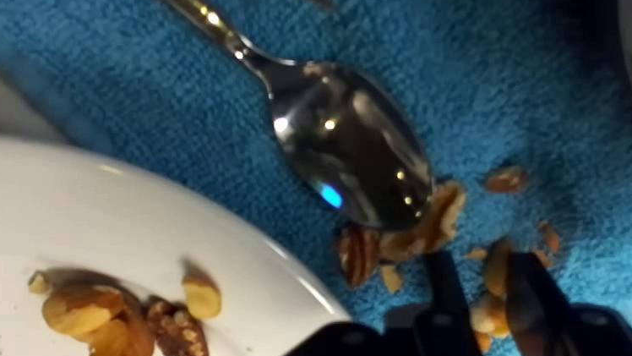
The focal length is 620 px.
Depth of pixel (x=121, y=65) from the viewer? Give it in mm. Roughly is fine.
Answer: 150mm
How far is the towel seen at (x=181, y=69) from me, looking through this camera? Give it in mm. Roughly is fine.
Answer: 150mm
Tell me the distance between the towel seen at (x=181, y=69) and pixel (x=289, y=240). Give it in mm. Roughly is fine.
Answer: 53mm
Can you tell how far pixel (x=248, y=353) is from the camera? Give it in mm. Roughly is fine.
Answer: 176mm
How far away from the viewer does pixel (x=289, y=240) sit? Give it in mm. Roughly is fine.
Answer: 170mm
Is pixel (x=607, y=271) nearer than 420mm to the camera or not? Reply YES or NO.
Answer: YES
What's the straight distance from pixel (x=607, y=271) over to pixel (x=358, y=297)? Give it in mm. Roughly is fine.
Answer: 73mm
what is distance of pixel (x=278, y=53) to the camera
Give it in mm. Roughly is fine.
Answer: 149mm
